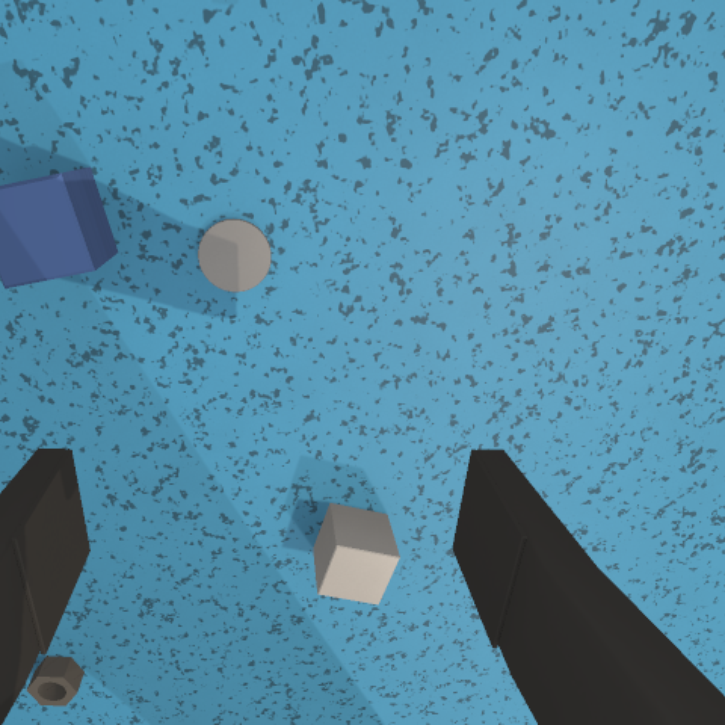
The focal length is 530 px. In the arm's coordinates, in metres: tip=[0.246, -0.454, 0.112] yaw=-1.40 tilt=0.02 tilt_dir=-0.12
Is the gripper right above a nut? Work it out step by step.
Nut: pixel (56, 672)
Spot straight below the gripper: (273, 327)
Offset right in the image ≈ -0.096 m
Offset up in the image ≈ -0.160 m
Image right, in the arm's axes = (cos(yaw), sin(yaw)) = (cos(-1.40), sin(-1.40)) = (0.170, -0.985)
Image up, in the arm's axes = (-sin(yaw), cos(yaw)) = (0.985, 0.170)
Move = offset right * image right + offset up * image up = -0.096 * (0.170, -0.985) + (-0.160) * (0.985, 0.170) = (-0.174, 0.067) m
New position = tip + move = (0.246, -0.454) + (-0.174, 0.067) = (0.072, -0.387) m
Length of the move = sqrt((-0.174)^2 + 0.067^2) = 0.186 m
Lined up (within 0.02 m)? 0.186 >= 0.02, so no
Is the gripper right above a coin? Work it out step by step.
Coin: pixel (234, 256)
Spot straight below the gripper: (273, 327)
Offset right in the image ≈ -0.012 m
Offset up in the image ≈ 0.024 m
Image right, in the arm's axes = (cos(yaw), sin(yaw)) = (cos(-1.40), sin(-1.40)) = (0.170, -0.985)
Image up, in the arm's axes = (-sin(yaw), cos(yaw)) = (0.985, 0.170)
Move = offset right * image right + offset up * image up = -0.012 * (0.170, -0.985) + 0.024 * (0.985, 0.170) = (0.022, 0.016) m
New position = tip + move = (0.246, -0.454) + (0.022, 0.016) = (0.268, -0.438) m
Length of the move = sqrt(0.022^2 + 0.016^2) = 0.027 m
Lined up (within 0.02 m)? 0.027 >= 0.02, so no
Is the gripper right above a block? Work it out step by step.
Block: pixel (44, 227)
Spot straight below the gripper: (273, 327)
Offset right in the image ≈ -0.061 m
Offset up in the image ≈ 0.037 m
Image right, in the arm's axes = (cos(yaw), sin(yaw)) = (cos(-1.40), sin(-1.40)) = (0.170, -0.985)
Image up, in the arm's axes = (-sin(yaw), cos(yaw)) = (0.985, 0.170)
Move = offset right * image right + offset up * image up = -0.061 * (0.170, -0.985) + 0.037 * (0.985, 0.170) = (0.026, 0.066) m
New position = tip + move = (0.246, -0.454) + (0.026, 0.066) = (0.272, -0.388) m
Length of the move = sqrt(0.026^2 + 0.066^2) = 0.071 m
Lined up (within 0.02 m)? 0.071 >= 0.02, so no
